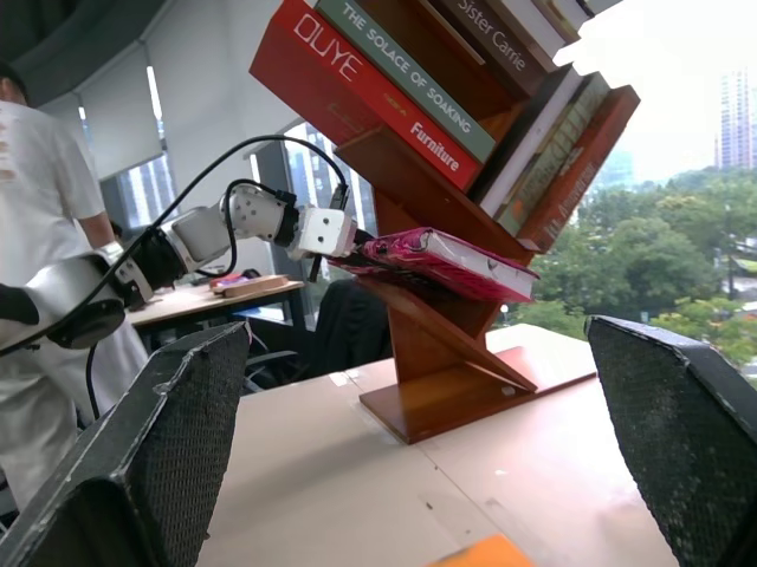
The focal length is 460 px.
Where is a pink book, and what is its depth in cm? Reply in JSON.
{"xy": [427, 253], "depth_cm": 40.6}
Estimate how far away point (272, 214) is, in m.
0.49
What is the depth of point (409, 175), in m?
0.49
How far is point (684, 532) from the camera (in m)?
0.07
